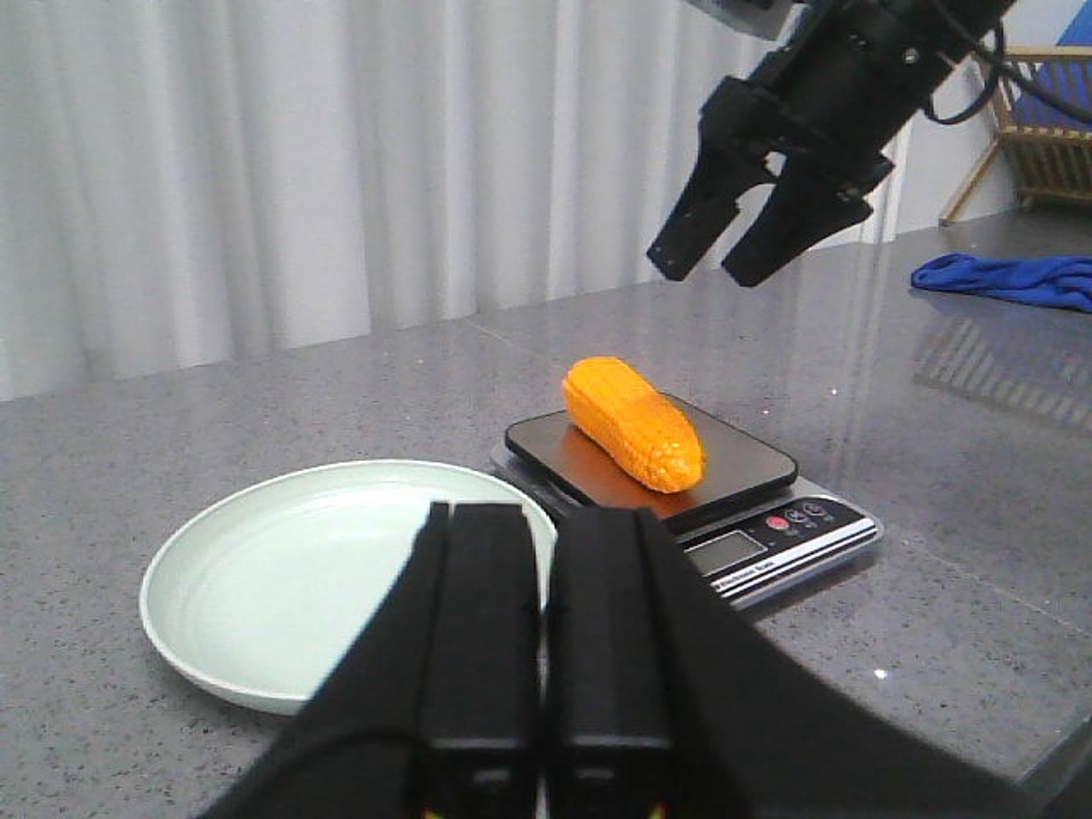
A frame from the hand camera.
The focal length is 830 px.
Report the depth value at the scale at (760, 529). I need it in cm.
The estimated depth of the scale at (760, 529) from the camera is 45.0 cm.

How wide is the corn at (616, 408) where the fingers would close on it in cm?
The true width of the corn at (616, 408) is 4.5 cm.

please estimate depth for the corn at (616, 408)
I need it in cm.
The corn at (616, 408) has a depth from the camera of 48.1 cm.

